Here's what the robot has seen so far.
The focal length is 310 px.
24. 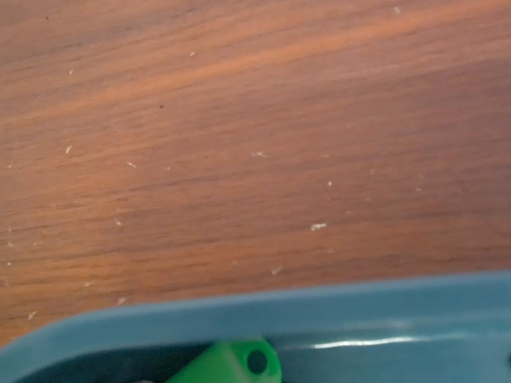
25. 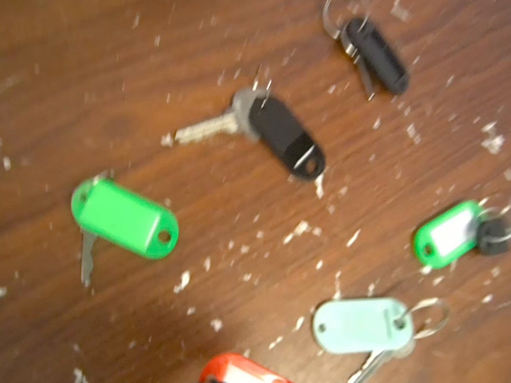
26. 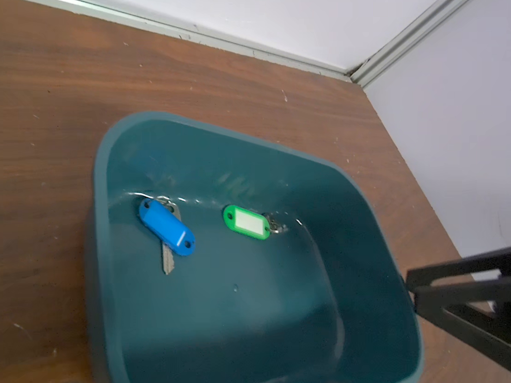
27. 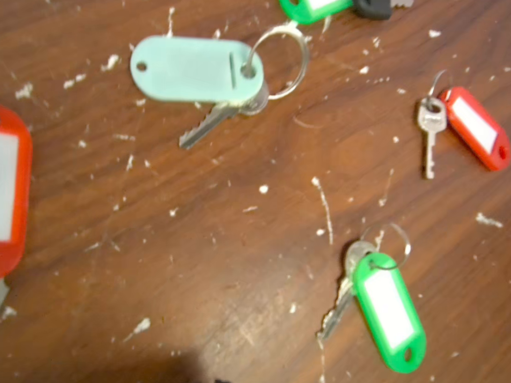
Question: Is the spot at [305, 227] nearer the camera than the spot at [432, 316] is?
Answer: Yes

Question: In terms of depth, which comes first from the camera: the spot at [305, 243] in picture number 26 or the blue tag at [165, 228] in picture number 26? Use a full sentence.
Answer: Comparing how far the spot at [305, 243] in picture number 26 and the blue tag at [165, 228] in picture number 26 are from the camera, the nearer is the blue tag at [165, 228] in picture number 26.

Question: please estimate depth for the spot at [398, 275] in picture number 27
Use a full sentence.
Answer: The picture puts the spot at [398, 275] in picture number 27 at a depth of 144mm.

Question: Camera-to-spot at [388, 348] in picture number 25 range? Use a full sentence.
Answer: The spot at [388, 348] in picture number 25 lies at roughly 163mm from the camera.

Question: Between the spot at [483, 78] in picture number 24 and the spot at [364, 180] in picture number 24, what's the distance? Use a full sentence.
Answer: The vector from the spot at [483, 78] in picture number 24 to the spot at [364, 180] in picture number 24 has a length of 55mm.

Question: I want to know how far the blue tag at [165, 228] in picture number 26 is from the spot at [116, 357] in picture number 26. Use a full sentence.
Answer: Between the blue tag at [165, 228] in picture number 26 and the spot at [116, 357] in picture number 26, the distance is 110mm.

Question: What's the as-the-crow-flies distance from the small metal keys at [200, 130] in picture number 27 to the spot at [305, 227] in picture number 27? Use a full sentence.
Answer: The distance from the small metal keys at [200, 130] in picture number 27 to the spot at [305, 227] in picture number 27 is 55mm.

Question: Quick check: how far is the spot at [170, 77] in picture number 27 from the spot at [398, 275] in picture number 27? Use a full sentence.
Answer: Taking depth into account, the spot at [170, 77] in picture number 27 and the spot at [398, 275] in picture number 27 are 120mm apart.

